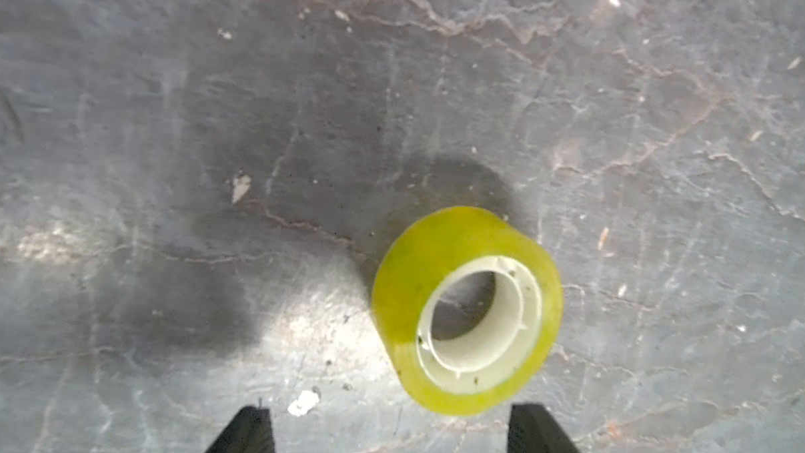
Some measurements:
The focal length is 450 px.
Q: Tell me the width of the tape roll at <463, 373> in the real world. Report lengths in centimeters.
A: About 5.1 cm across.
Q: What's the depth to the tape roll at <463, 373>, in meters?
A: Somewhere near 0.119 m.
